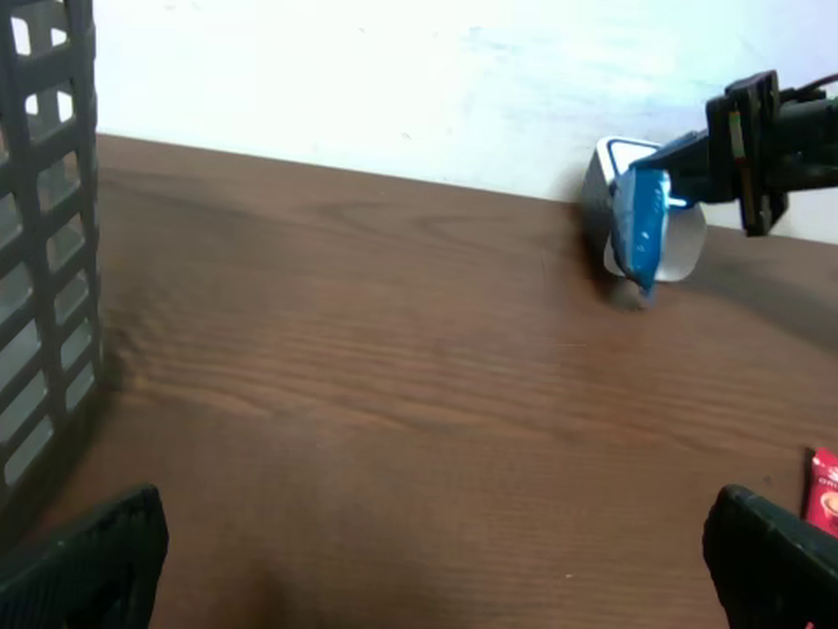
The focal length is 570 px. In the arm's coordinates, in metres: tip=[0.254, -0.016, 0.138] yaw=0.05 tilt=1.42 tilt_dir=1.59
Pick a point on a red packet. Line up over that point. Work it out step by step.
Red packet: at (837, 491)
Spot straight below the gripper: below the picture
Gap right in the picture ≈ 0.271 m
Gap up in the picture ≈ 0.154 m
Picture right, in the arm's axes = (cos(yaw), sin(yaw)) = (cos(0.05), sin(0.05)) = (0.999, 0.050)
Picture up, in the arm's axes = (-sin(yaw), cos(yaw)) = (-0.050, 0.999)
Move = gap right · picture right + gap up · picture up = 0.271 · (0.999, 0.050) + 0.154 · (-0.050, 0.999) = (0.263, 0.167) m
Goal = tip + move = (0.254, -0.016) + (0.263, 0.167) = (0.517, 0.151) m
Length of the move = √(0.263² + 0.167²) = 0.312 m
Lined up to begin with (within 0.02 m)? 0.312 ≥ 0.02, so no
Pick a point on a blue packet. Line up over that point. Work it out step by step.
Blue packet: at (643, 186)
Spot straight below the gripper: below the picture
Gap right in the picture ≈ 0.168 m
Gap up in the picture ≈ 0.340 m
Picture right, in the arm's axes = (cos(yaw), sin(yaw)) = (cos(0.05), sin(0.05)) = (0.999, 0.050)
Picture up, in the arm's axes = (-sin(yaw), cos(yaw)) = (-0.050, 0.999)
Move = gap right · picture right + gap up · picture up = 0.168 · (0.999, 0.050) + 0.340 · (-0.050, 0.999) = (0.151, 0.348) m
Goal = tip + move = (0.254, -0.016) + (0.151, 0.348) = (0.405, 0.332) m
Length of the move = √(0.151² + 0.348²) = 0.379 m
Lined up to begin with (within 0.02 m)? 0.379 ≥ 0.02, so no
